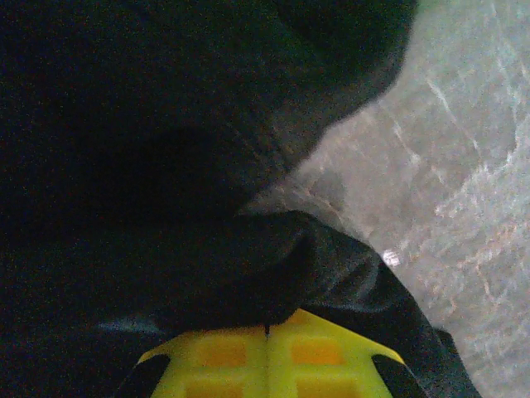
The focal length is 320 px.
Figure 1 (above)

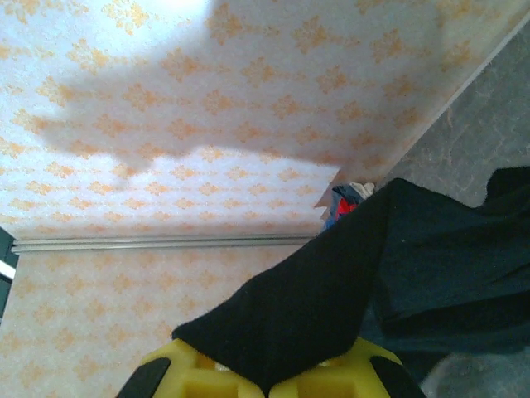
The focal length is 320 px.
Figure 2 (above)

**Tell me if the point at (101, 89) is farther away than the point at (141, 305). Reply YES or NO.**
NO

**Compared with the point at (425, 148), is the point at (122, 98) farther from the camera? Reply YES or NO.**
NO

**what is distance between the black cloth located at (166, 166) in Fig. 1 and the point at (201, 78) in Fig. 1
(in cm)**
2.7

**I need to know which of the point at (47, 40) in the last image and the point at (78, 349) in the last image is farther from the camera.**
point at (78, 349) in the last image

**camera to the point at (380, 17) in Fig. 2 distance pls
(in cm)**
44.5

